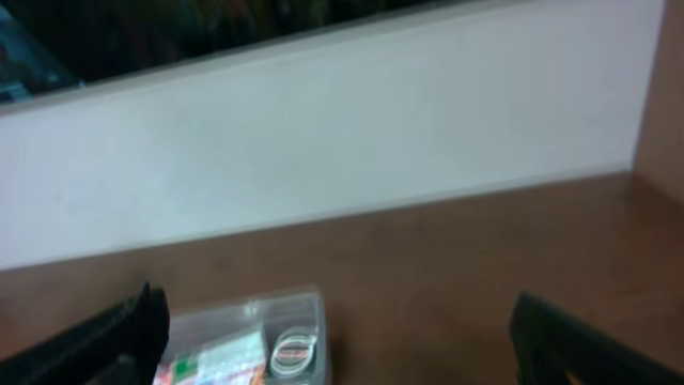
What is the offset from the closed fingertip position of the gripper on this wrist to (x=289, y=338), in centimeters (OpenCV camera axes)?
(-6.8, 16.7, 37.8)

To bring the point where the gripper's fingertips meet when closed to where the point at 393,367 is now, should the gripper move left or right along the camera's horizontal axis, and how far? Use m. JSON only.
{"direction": "right", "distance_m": 0.073}

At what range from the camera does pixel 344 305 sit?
1.853 ft

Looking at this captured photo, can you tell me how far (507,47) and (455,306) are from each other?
0.455 metres

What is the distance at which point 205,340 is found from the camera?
49.8 cm

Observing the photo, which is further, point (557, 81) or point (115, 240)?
point (115, 240)

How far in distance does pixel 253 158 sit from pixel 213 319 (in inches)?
13.54

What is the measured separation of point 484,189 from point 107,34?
0.829 metres

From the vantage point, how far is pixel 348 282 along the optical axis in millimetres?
606

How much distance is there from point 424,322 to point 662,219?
1.463 feet

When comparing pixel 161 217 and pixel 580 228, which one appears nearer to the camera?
pixel 580 228

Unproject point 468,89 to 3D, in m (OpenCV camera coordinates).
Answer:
(0.243, -0.190, 0.646)

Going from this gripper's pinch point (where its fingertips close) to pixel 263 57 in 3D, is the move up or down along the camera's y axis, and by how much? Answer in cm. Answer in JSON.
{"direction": "up", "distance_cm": 28.0}

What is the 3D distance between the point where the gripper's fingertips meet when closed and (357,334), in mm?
455

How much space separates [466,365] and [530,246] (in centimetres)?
25.8

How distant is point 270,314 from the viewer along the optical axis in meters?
0.476

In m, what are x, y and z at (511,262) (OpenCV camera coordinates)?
(0.283, 0.118, 0.567)

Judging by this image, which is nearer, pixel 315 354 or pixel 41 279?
pixel 315 354

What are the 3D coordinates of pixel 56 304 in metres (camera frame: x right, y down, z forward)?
(-0.603, 0.241, 0.731)

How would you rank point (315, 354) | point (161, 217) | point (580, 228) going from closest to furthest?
point (315, 354) < point (580, 228) < point (161, 217)

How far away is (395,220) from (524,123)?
0.317 meters

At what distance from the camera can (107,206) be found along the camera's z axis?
2.588ft

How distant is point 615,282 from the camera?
49.1cm

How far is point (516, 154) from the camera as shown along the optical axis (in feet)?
2.308

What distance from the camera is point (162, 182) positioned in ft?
2.471

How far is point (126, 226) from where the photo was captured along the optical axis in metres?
0.813

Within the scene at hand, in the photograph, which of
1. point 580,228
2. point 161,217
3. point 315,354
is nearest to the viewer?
point 315,354
